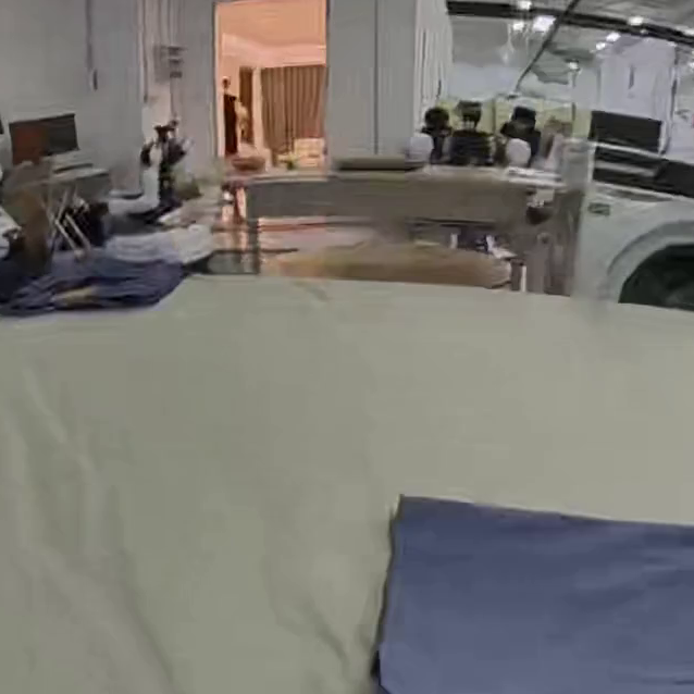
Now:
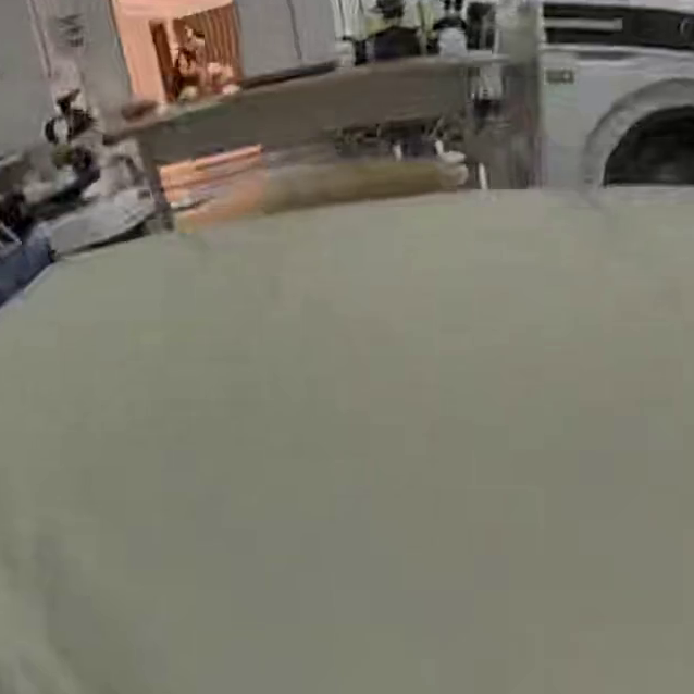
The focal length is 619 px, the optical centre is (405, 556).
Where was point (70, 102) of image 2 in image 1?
[168, 132]
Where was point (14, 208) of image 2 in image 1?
[94, 216]
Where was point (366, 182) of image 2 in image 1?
[418, 263]
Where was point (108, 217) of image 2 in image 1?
[181, 244]
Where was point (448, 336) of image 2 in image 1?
[491, 378]
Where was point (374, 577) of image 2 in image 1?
[448, 466]
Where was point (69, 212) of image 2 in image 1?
[146, 232]
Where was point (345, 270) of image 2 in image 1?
[426, 330]
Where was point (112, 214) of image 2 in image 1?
[185, 243]
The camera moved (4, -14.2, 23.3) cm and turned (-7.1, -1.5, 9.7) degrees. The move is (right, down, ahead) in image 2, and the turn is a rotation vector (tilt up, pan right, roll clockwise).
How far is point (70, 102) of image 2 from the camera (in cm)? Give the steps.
Match in image 1: (168, 132)
Lens distortion: too large to triangulate
Depth by eye ≈ 243.4 cm
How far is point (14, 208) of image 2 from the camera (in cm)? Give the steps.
Match in image 1: (94, 216)
Lens distortion: too large to triangulate
Depth by eye ≈ 274.1 cm
